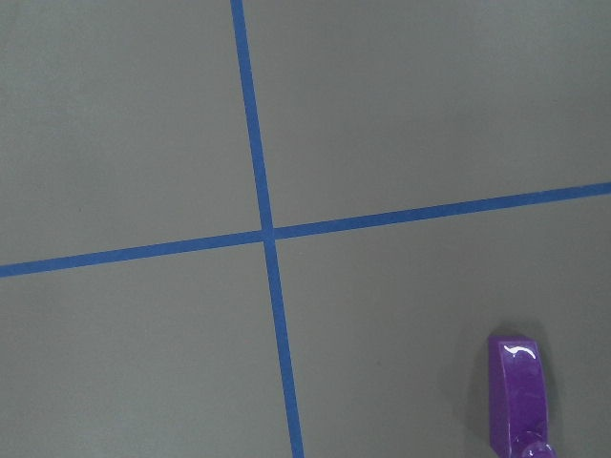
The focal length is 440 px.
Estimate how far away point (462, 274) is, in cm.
38.2
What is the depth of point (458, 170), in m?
0.38
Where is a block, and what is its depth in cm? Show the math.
Pixel: (517, 402)
Opposite edges: (489, 396), (546, 396)
Size in pixels = 546 - 489 = 57 px
Physical size ≈ 4.4 cm
Distance from the camera = focal length × physical size / size in pixels = 440 × 4.4 / 57 = 34.0 cm
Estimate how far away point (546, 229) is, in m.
0.38
